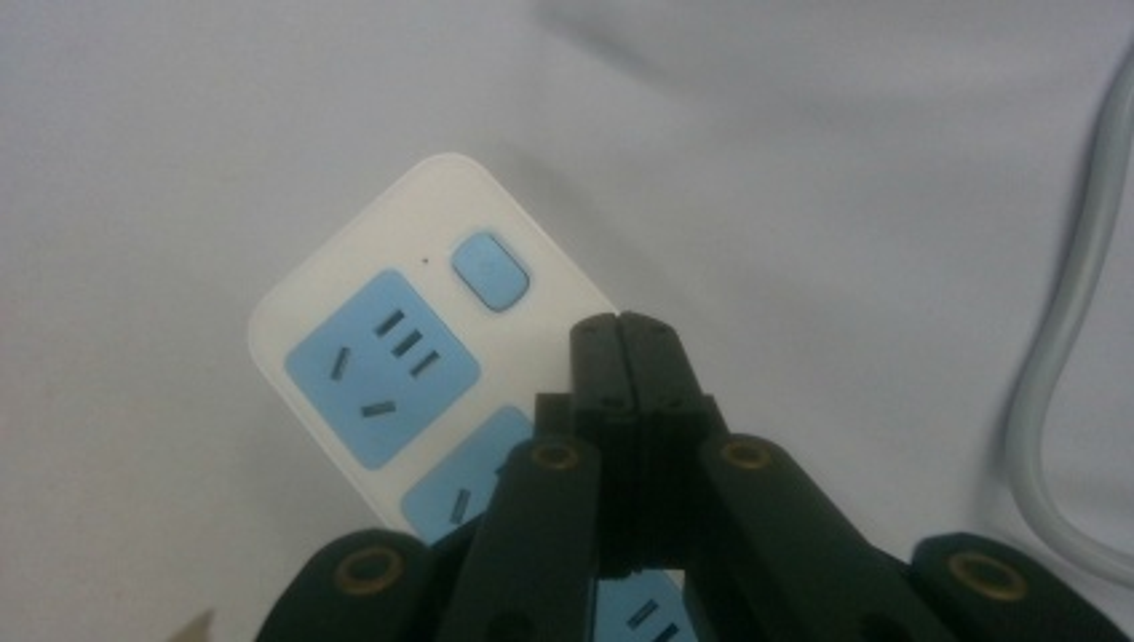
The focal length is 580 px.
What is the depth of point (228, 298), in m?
0.17
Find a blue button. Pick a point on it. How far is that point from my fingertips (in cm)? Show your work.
Where the fingertips would meet: at (612, 354), depth ≈ 11.2 cm
Blue button: at (485, 266), depth ≈ 13.3 cm
Forward = object depth - fingertip depth = 13.3 - 11.2 = 2.1 cm
Right of the fingertips ≈ -2.7 cm
Down from the fingertips ≈ -1.9 cm
Total distance = sqrt(forward^2 + right^2 + down^2) = sqrt(2.1^2 + (-2.7)^2 + (-1.9)^2) = 3.9 cm
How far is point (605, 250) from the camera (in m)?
0.16
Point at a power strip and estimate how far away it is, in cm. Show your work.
Position in the image: (407, 333)
Edge pixels: (323, 450), (549, 241)
Apparent size = sqrt((549 - 323)^2 + (450 - 241)^2) = 308 px
Physical size ≈ 6.9 cm
Distance = focal length * physical size / apparent size = 580 * 6.9 / 308 = 13.0 cm
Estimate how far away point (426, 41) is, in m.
0.17
